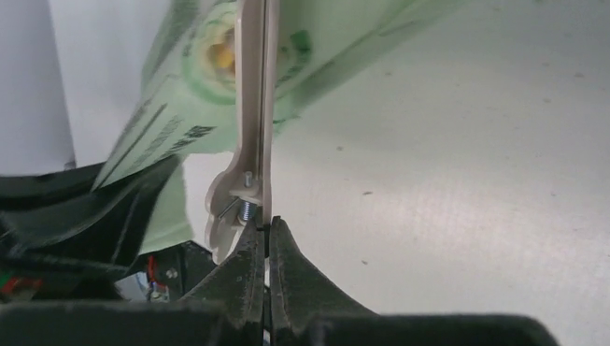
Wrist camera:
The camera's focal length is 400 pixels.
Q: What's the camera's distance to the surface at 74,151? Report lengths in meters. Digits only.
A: 0.723
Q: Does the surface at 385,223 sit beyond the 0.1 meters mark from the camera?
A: Yes
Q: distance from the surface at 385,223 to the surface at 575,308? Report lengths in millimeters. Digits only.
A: 108
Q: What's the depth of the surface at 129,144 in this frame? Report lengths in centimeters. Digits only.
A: 19.5
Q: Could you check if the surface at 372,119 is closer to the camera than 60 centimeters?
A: Yes
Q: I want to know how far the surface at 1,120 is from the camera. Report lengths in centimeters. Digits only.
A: 62.4
